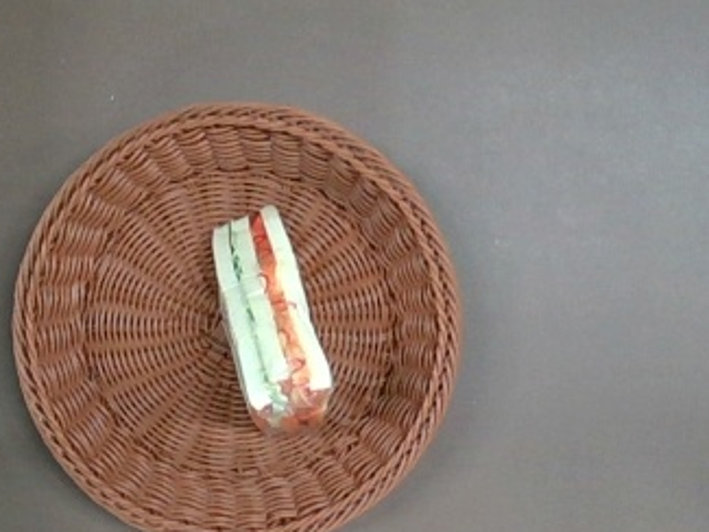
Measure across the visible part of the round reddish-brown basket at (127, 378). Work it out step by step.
Physical size: about 28.7 cm
Edges: (14, 325), (459, 325)
Apparent size = 459 - 14 = 445 px
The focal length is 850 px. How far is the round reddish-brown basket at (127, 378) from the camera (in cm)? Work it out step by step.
Depth = focal length * physical size / apparent size = 850 * 28.7 / 445 = 54.8 cm
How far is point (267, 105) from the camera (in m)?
0.531
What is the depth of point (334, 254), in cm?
57.6
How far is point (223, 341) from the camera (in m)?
0.581
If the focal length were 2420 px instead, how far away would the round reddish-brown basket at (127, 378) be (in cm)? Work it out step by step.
Depth = focal length * physical size / apparent size = 2420 * 28.7 / 445 = 156.1 cm
